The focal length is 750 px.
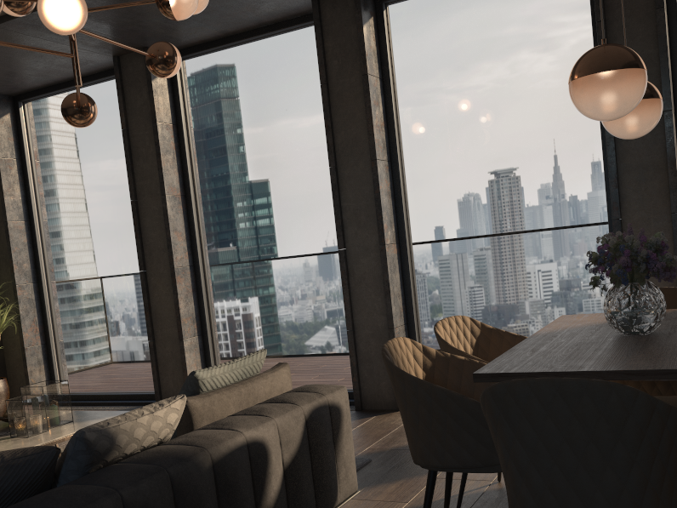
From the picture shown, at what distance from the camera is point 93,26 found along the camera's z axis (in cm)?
560

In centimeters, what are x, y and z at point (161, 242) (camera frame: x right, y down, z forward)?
(-149, -10, 631)

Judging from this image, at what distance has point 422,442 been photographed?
8.54ft

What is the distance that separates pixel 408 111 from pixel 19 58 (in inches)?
125

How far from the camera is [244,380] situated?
3.22 meters

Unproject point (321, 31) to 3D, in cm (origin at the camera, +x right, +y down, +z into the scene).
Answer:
(-12, -159, 552)

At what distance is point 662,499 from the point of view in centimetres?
178

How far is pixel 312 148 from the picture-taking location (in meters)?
5.92

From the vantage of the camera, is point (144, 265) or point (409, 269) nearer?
point (409, 269)

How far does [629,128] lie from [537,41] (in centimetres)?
230

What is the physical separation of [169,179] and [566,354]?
4487mm

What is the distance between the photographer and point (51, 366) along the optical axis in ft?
24.0

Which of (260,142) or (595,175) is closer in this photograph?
(595,175)

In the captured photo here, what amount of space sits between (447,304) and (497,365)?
3090 millimetres

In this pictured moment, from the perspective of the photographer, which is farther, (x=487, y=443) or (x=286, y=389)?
(x=286, y=389)

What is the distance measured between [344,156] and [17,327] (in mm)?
3803

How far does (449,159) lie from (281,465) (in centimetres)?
315

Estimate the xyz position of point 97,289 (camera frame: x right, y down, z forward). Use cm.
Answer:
(-226, 34, 703)

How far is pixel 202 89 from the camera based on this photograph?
20.9 feet

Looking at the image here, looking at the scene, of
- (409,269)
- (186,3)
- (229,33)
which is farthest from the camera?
(229,33)

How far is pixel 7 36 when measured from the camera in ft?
18.4

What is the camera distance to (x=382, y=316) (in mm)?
5425

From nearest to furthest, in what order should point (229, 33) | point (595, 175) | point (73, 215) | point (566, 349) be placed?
point (566, 349), point (595, 175), point (229, 33), point (73, 215)
